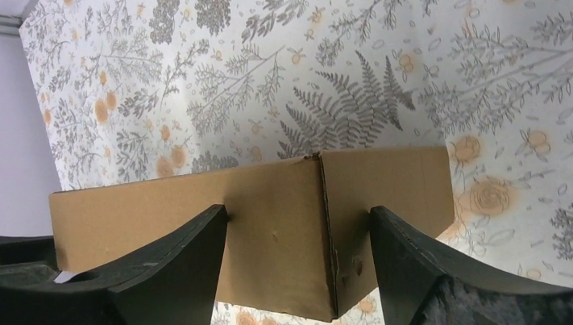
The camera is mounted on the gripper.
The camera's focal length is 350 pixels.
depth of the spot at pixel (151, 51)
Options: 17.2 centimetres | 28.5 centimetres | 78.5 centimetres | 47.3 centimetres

47.3 centimetres

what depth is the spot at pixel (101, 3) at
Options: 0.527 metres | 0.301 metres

0.527 metres

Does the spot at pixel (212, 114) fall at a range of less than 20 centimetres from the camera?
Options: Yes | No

No

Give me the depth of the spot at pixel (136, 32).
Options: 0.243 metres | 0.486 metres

0.486 metres

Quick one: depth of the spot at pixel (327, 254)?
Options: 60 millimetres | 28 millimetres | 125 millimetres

125 millimetres

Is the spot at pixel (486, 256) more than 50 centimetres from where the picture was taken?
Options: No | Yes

No

